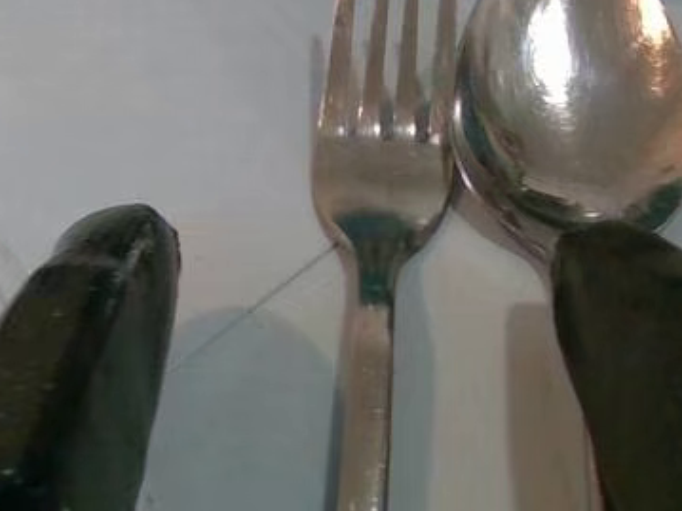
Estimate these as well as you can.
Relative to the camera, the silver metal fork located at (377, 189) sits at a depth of 5in.
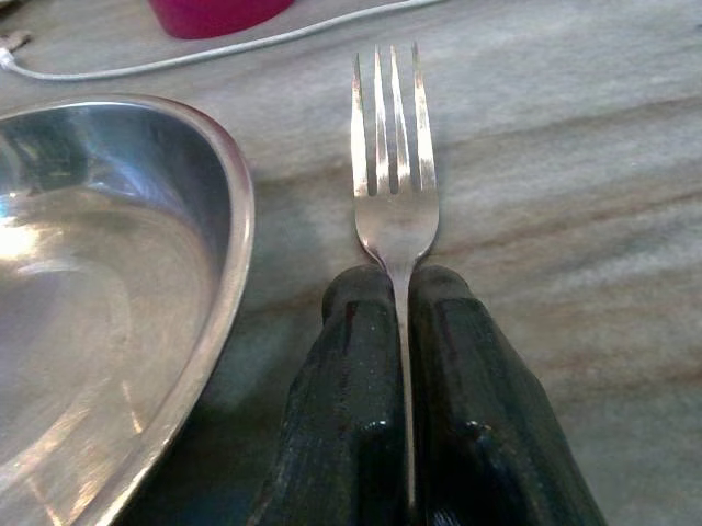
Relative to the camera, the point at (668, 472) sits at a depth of 3in.
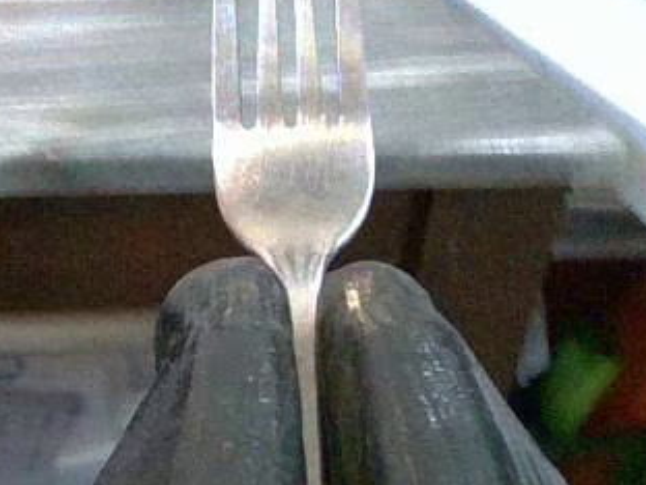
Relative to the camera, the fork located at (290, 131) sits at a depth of 5in.
